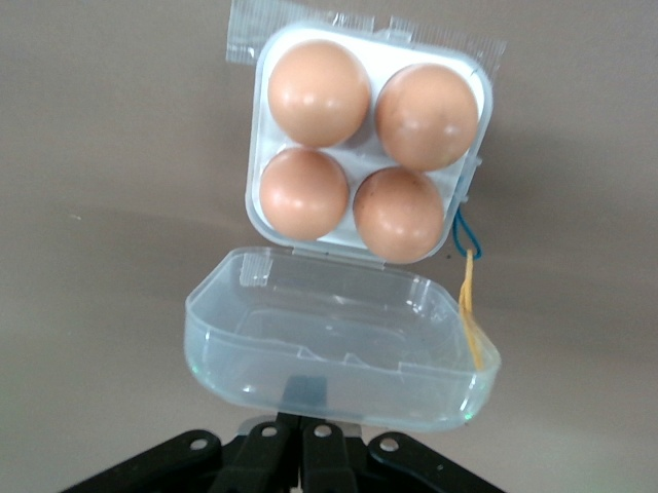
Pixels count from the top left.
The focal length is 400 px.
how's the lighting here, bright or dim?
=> fairly dim, some glare spots
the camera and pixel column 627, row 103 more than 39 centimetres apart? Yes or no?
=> no
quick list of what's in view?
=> four brown eggs, open clear plastic case, blue and yellow ties, clear tape, black gripper
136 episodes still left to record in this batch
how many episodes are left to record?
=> 136 episodes
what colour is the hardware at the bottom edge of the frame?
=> black
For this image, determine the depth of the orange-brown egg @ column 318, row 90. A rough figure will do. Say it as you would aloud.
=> sixteen centimetres
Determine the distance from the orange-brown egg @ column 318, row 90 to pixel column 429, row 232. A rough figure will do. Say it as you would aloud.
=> eight centimetres
